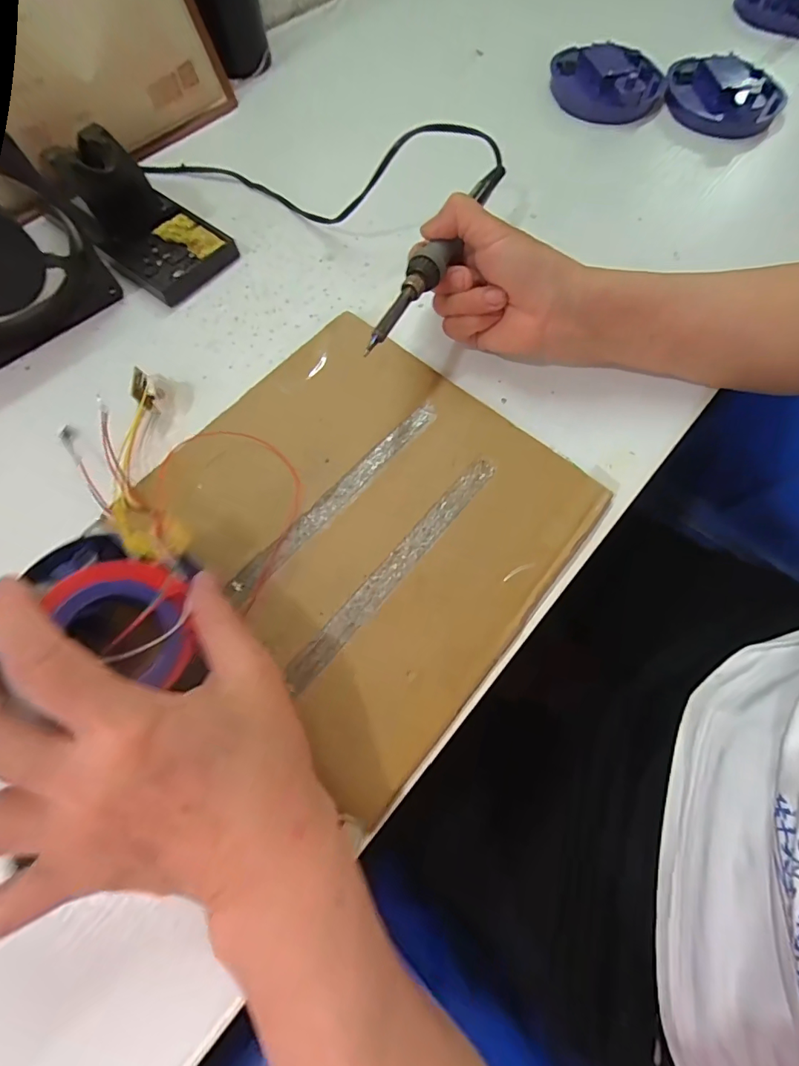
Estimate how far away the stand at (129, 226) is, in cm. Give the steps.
Opposite edges: (49, 148), (205, 283)
Actual size parallel to the image plane ~ 15.2 cm
Size in the image = sqrt((205 - 49)**2 + (283 - 148)**2) = 206 px
Focal length ~ 470 px
Depth = focal length * actual size / size in the image = 470 * 15.2 / 206 = 34.7 cm
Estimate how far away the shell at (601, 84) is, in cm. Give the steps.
Opposite edges: (549, 84), (666, 84)
Actual size parallel to the image plane ~ 11.4 cm
Size in the image = 666 - 549 = 117 px
Depth = focal length * actual size / size in the image = 470 * 11.4 / 117 = 45.8 cm
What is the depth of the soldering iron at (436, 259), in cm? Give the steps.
Opposite edges: (500, 165), (367, 353)
Actual size parallel to the image plane ~ 14.7 cm
Size in the image = sqrt((500 - 367)**2 + (353 - 165)**2) = 230 px
Depth = focal length * actual size / size in the image = 470 * 14.7 / 230 = 30.0 cm
